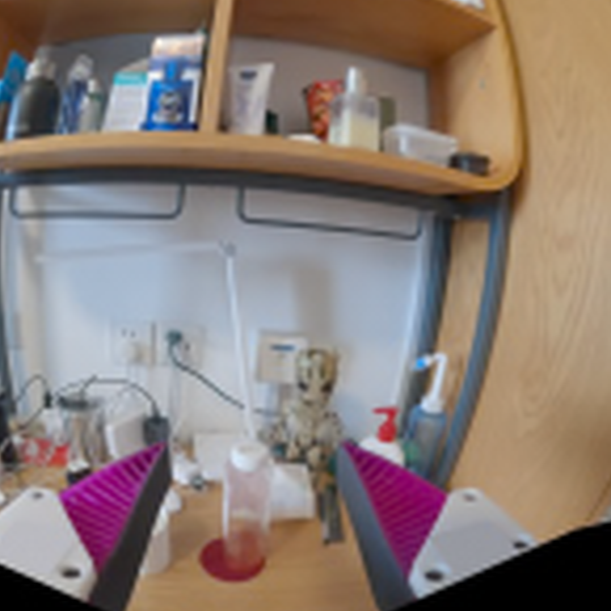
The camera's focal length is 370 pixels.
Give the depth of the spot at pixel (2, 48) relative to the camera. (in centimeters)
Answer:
30.9
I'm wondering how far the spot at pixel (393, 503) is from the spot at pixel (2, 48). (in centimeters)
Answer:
71.5
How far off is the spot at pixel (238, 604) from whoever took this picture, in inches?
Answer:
12.8
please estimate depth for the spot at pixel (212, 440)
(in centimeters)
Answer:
64.8
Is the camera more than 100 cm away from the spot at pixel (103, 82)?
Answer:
no
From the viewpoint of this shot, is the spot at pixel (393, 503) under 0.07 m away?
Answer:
no
